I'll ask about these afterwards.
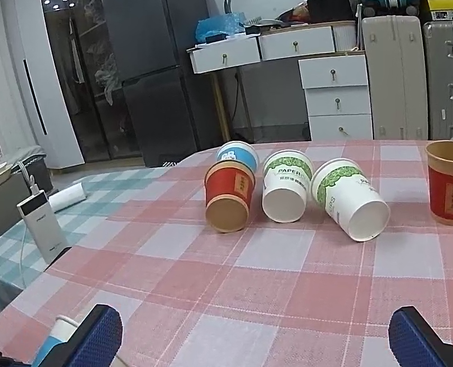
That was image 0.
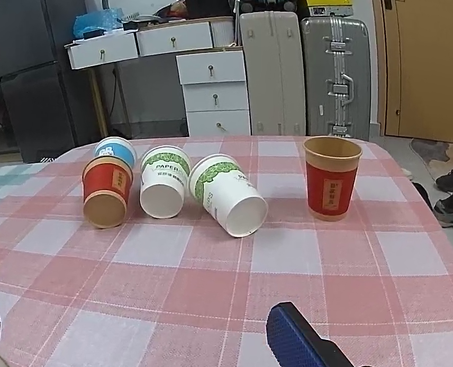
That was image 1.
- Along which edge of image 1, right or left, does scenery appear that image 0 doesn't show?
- right
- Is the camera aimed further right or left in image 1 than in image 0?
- right
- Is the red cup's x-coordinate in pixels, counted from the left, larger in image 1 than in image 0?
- no
